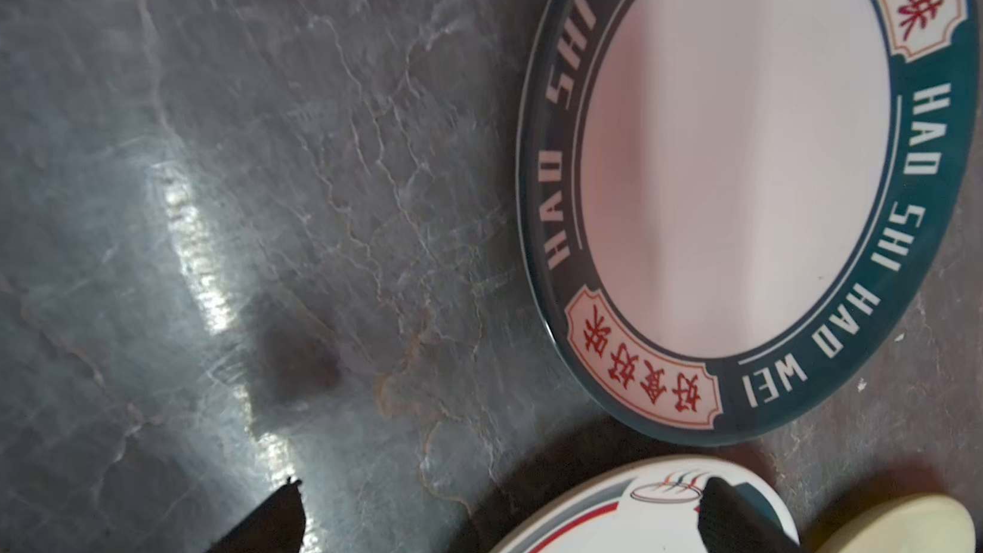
Tell me whether the plate at 747,118 sits left of the fingers. Return a boolean.
Answer: false
Along the gripper's forward direction, how far do the fingertips have left to the plate at 747,118? Roughly is fine.
Answer: around 3 in
